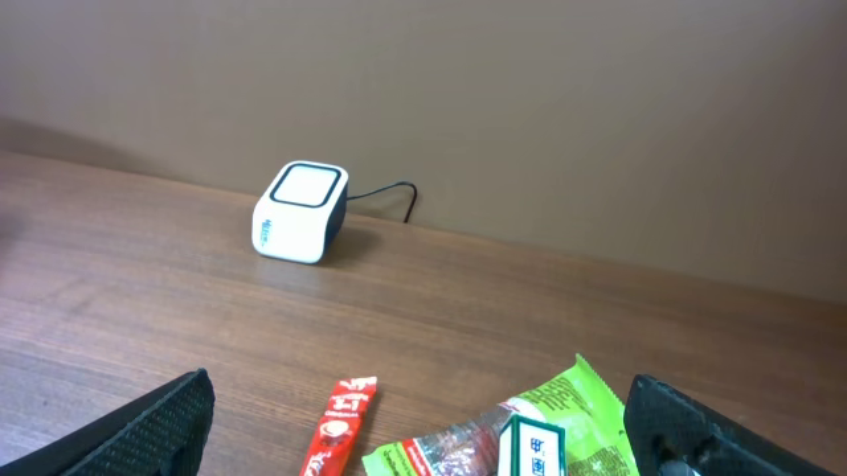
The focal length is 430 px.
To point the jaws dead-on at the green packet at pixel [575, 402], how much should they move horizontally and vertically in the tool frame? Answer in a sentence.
It needs 4.1 in to the right and 5.9 in down.
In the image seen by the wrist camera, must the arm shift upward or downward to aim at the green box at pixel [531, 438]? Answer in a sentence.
Move down in the image.
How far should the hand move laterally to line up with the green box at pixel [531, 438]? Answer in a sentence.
My estimate is 2.4 in to the right.
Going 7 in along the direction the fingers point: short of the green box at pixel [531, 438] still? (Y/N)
N
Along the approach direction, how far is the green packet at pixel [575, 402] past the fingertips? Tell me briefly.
The green packet at pixel [575, 402]: 5.7 in.
